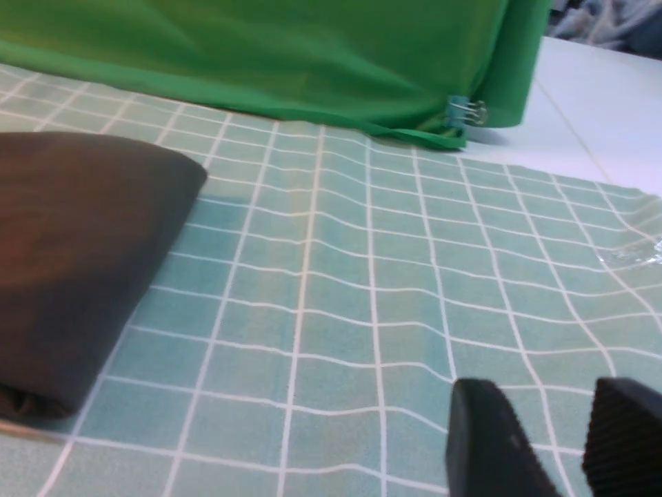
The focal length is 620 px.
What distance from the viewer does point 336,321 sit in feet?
1.225

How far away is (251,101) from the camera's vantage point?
633 mm

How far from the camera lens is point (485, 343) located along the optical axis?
377 millimetres

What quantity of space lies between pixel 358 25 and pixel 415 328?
0.350 meters

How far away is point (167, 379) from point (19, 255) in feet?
0.345

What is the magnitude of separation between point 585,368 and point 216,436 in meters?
0.220

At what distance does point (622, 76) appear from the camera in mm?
998

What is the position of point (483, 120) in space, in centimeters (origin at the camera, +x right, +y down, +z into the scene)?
(15.3, -12.9, 63.7)

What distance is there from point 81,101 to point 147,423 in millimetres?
402

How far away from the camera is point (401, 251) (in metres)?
0.453

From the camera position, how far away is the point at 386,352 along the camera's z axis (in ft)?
1.170

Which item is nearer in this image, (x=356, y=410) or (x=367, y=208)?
(x=356, y=410)

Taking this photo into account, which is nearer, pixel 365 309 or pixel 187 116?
pixel 365 309

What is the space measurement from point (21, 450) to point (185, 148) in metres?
0.328

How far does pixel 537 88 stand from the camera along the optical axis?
0.868m

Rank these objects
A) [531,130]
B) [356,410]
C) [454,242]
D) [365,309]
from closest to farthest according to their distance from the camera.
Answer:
1. [356,410]
2. [365,309]
3. [454,242]
4. [531,130]

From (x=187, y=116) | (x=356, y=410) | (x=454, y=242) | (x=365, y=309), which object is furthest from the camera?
(x=187, y=116)

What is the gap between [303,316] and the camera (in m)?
0.372

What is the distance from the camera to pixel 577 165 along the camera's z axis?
649 millimetres

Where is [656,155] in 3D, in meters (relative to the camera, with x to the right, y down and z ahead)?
(0.364, -0.104, 0.711)

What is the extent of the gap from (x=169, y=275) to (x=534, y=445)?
0.229m

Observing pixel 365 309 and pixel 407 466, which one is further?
pixel 365 309

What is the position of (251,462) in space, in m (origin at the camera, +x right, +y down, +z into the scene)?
(-0.036, 0.096, 0.278)
